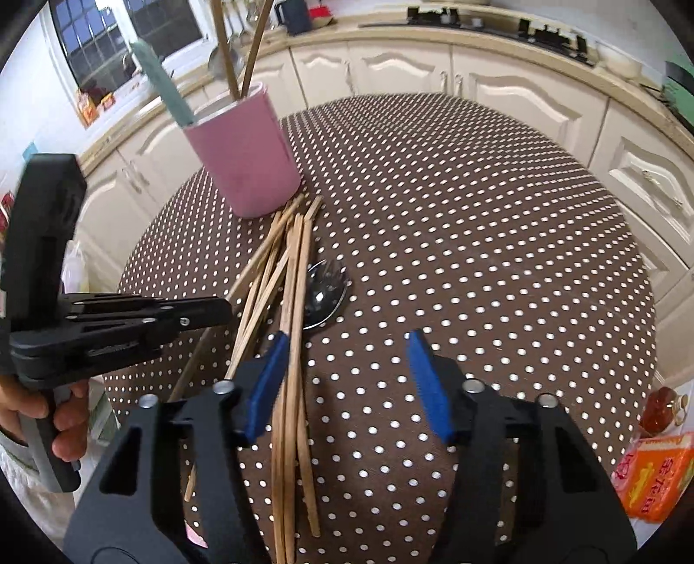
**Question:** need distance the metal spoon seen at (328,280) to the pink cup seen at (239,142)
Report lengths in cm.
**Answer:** 13

